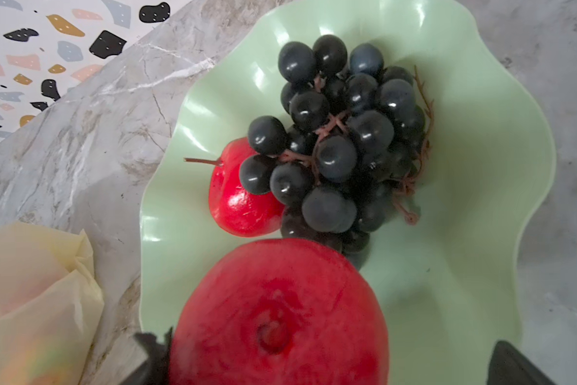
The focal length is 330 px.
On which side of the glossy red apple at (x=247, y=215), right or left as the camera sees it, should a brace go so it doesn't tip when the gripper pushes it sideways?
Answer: Left.
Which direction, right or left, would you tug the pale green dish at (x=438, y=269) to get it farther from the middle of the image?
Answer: Right.
